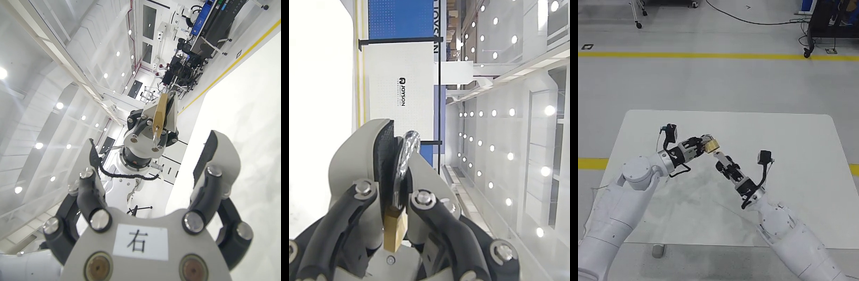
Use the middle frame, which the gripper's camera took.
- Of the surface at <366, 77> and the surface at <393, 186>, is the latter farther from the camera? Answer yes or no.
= No
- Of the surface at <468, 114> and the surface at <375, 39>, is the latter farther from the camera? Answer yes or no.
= No
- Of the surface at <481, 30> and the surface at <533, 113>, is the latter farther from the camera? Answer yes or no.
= No
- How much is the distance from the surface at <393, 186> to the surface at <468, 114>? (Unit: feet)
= 25.3
